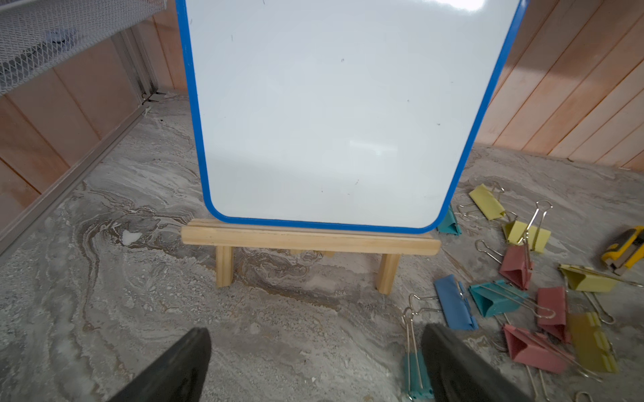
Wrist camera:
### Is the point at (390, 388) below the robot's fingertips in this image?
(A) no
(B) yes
B

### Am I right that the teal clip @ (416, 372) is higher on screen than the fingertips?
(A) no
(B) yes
A

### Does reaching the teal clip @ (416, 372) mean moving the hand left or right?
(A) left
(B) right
B

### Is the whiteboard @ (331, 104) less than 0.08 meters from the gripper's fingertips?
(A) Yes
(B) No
B

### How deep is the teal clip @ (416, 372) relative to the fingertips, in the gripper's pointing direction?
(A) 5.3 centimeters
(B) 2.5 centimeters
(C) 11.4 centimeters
A

